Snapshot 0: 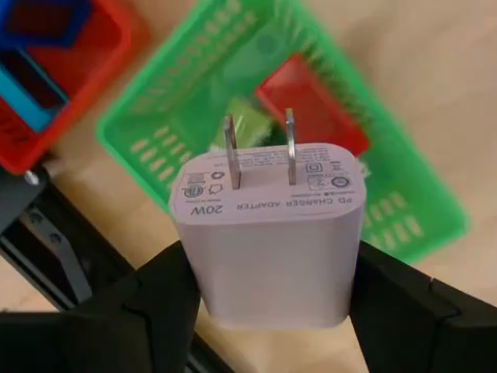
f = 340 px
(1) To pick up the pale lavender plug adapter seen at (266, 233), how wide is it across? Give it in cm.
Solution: 4.0 cm
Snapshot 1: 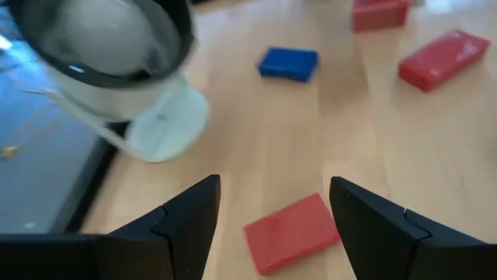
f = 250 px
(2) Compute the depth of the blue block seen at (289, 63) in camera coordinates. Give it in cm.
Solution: 27.4 cm
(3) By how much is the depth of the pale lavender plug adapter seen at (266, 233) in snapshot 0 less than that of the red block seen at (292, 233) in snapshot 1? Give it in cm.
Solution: 10.4 cm
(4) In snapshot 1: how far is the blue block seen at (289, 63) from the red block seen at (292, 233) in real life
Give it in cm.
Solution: 18.0 cm
